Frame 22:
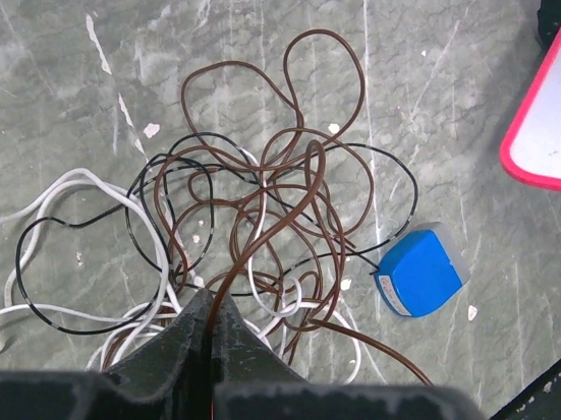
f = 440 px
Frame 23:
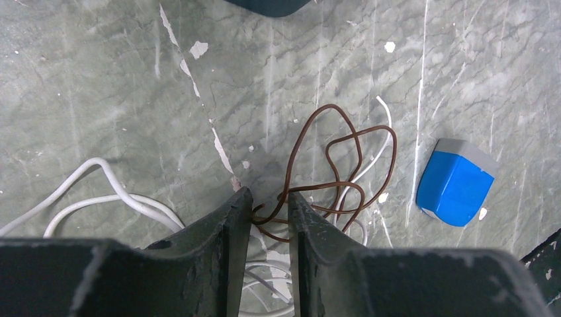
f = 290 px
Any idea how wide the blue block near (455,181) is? 4.5 cm
